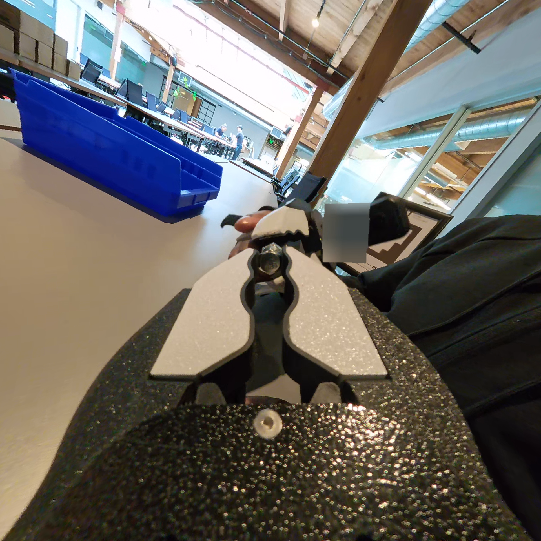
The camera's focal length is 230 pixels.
The distance from the camera to the spot at pixel (45,212) is 26.4 cm.
In this image, the depth of the spot at pixel (319,413) is roughly 5.2 cm.
In the depth comparison of the spot at pixel (11,348) and the spot at pixel (489,132), the closer one is the spot at pixel (11,348).
Along the camera's viewing axis, the spot at pixel (64,262) is 21.5 cm out.
The depth of the spot at pixel (511,68) is 201.3 cm.
